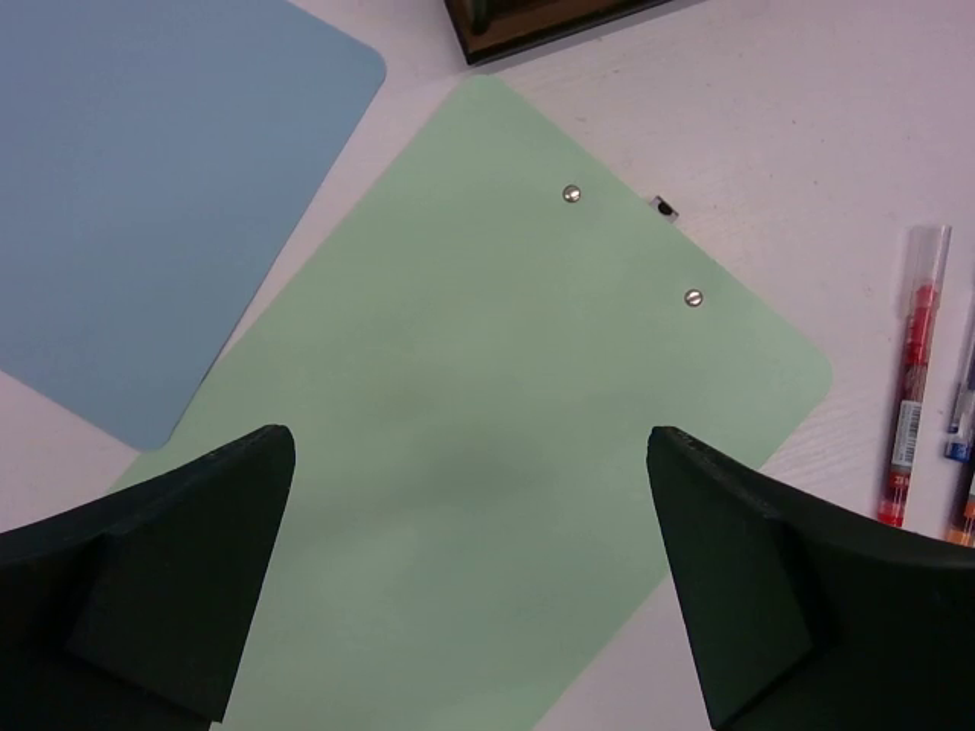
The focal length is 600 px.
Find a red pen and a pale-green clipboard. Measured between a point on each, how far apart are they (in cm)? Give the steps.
Red pen: pixel (933, 239), depth ≈ 28.0 cm
Pale-green clipboard: pixel (476, 357), depth ≈ 27.5 cm
Gap across the image ≈ 22.4 cm
Depth gap = 28.0 − 27.5 = 0.5 cm
Distance = √(gap across the image² + depth gap²) = √(22.4² + 0.5²) = 22.4 cm
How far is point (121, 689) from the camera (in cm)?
8.3
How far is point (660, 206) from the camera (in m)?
0.277
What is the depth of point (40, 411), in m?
0.272
